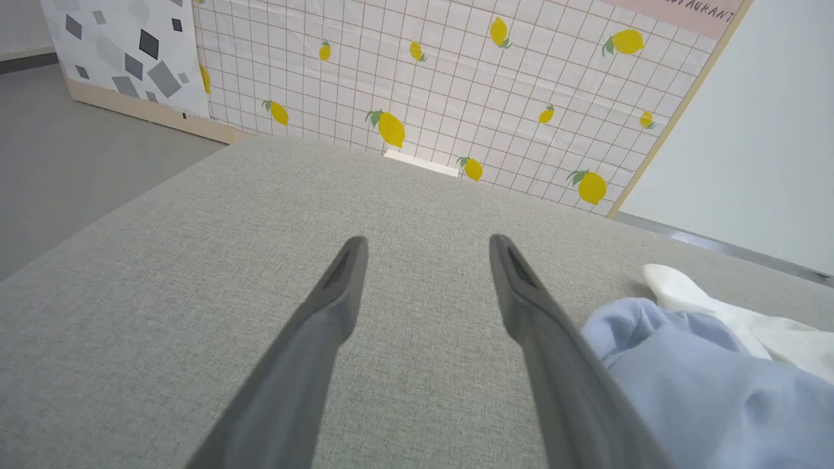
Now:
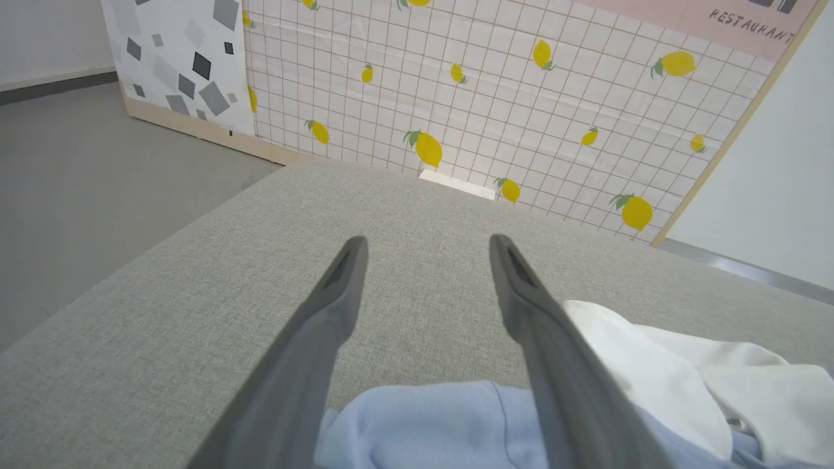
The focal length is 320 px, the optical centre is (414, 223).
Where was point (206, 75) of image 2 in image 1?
[154, 55]
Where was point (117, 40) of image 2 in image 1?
[55, 18]
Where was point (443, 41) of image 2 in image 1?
[401, 17]
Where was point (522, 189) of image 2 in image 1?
[484, 168]
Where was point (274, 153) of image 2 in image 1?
[232, 136]
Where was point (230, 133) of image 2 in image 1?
[184, 115]
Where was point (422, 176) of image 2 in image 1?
[386, 155]
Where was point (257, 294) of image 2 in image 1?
[197, 265]
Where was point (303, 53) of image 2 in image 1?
[257, 29]
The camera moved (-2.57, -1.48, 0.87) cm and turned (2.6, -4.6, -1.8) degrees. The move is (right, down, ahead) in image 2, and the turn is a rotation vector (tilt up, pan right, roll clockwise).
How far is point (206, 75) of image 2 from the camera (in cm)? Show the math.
In image 1: (154, 55)
Lens distortion: too large to triangulate
Depth ≈ 98.9 cm
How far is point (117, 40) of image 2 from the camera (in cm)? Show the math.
In image 1: (55, 18)
Lens distortion: too large to triangulate
Depth ≈ 100.0 cm
